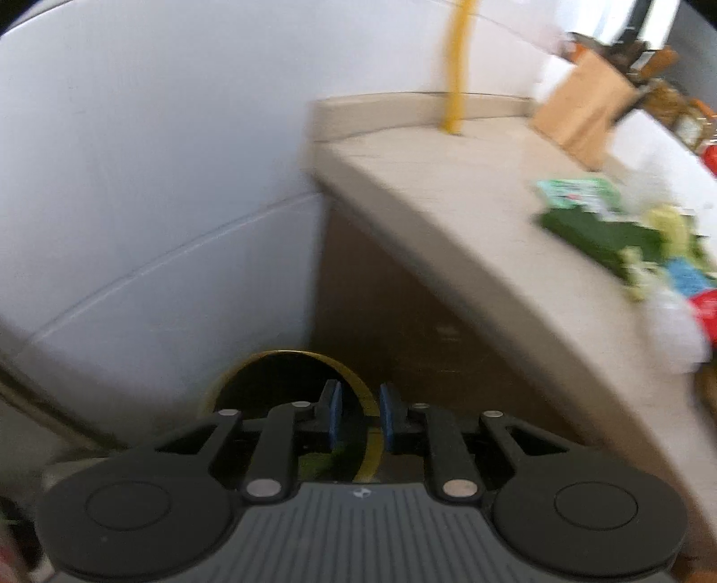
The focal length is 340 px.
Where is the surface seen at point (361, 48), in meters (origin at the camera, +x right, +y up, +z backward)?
(0.001, 0.257, -0.252)

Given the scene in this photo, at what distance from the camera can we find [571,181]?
12.99 inches

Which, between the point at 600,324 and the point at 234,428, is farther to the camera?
the point at 600,324

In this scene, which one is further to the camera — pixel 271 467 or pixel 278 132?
pixel 278 132

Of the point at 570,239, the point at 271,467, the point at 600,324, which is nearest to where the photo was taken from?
the point at 271,467

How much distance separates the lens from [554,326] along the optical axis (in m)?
0.208

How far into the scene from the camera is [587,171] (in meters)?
0.462

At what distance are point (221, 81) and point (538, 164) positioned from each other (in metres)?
0.415

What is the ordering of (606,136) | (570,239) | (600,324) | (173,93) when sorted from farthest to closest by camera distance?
(606,136) → (570,239) → (600,324) → (173,93)

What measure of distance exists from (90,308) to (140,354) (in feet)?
0.343

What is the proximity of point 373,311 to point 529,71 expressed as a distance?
1.862ft

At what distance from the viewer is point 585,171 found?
18.07 inches

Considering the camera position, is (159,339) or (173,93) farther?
(159,339)

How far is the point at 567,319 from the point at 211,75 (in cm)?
32.6

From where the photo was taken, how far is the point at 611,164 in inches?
19.56

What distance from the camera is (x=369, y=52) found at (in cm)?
26.2

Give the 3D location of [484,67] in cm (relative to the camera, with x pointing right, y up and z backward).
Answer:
(19.0, 37.4, -38.5)

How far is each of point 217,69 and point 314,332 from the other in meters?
0.472

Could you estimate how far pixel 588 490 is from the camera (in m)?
0.049

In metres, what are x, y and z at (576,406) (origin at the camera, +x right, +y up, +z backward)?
(0.168, -0.075, -0.213)

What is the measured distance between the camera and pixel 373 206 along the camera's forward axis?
0.970 ft

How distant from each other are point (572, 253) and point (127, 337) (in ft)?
1.529

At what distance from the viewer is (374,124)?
327 mm
